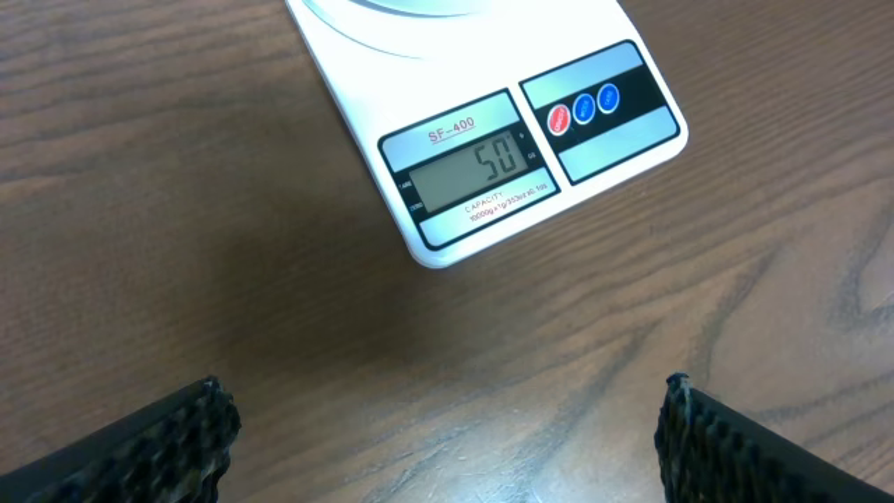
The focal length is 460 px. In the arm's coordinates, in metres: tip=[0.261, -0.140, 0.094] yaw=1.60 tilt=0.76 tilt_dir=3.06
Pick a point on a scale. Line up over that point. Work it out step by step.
Scale: at (507, 105)
Where the gripper would land: (422, 402)
Offset right in the image ≈ 0.035 m
Offset up in the image ≈ 0.131 m
Image right, in the arm's axes = (cos(yaw), sin(yaw)) = (cos(1.60), sin(1.60)) = (-0.029, 1.000)
Image up, in the arm's axes = (-sin(yaw), cos(yaw)) = (-1.000, -0.029)
Move = offset right × image right + offset up × image up = 0.035 × (-0.029, 1.000) + 0.131 × (-1.000, -0.029) = (-0.132, 0.031) m
Target = tip + move = (0.261, -0.140) + (-0.132, 0.031) = (0.129, -0.109) m
Distance to move = √((-0.132)² + 0.031²) = 0.136 m
Lined up already (within 0.02 m)? 0.136 ≥ 0.02, so no
